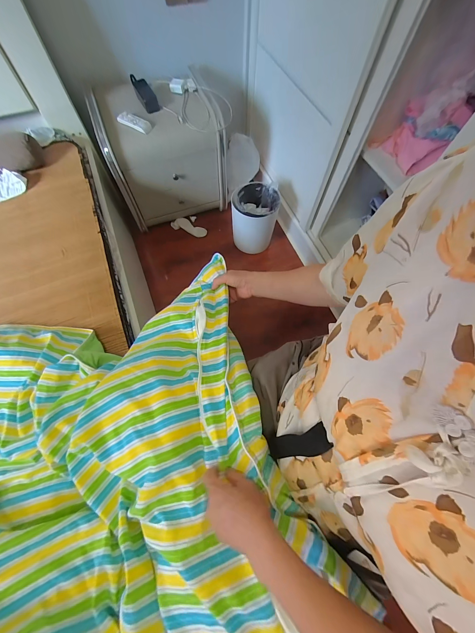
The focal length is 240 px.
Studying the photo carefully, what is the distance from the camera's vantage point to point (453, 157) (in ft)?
0.634

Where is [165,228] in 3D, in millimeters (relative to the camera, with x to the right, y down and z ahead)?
(-386, -472, 1299)

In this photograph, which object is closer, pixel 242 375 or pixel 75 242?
pixel 242 375

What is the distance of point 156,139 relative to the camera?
96.5 centimetres

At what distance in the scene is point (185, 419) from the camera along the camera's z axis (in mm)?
425

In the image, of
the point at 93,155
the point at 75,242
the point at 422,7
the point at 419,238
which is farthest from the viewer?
the point at 93,155

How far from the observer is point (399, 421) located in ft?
0.733

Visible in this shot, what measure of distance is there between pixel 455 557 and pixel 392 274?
226 millimetres

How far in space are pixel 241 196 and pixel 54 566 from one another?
1.215 metres

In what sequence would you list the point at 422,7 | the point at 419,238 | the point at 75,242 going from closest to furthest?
1. the point at 419,238
2. the point at 422,7
3. the point at 75,242

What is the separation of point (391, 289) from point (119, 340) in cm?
63.0

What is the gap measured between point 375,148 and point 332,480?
1.055 metres

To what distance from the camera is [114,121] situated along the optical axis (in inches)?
38.48

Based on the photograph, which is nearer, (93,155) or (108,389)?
(108,389)

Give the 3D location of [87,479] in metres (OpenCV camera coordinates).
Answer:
(-0.286, 0.311, 0.463)

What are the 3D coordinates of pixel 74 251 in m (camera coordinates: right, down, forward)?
(-0.518, -0.207, 0.774)

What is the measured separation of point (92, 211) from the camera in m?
0.835

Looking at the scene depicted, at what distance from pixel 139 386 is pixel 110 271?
0.442 m

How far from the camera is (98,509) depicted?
0.447 m

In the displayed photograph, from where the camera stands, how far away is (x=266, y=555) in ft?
0.925

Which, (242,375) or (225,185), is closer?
(242,375)

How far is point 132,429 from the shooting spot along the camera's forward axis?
0.415m

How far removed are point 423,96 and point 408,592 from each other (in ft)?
3.508
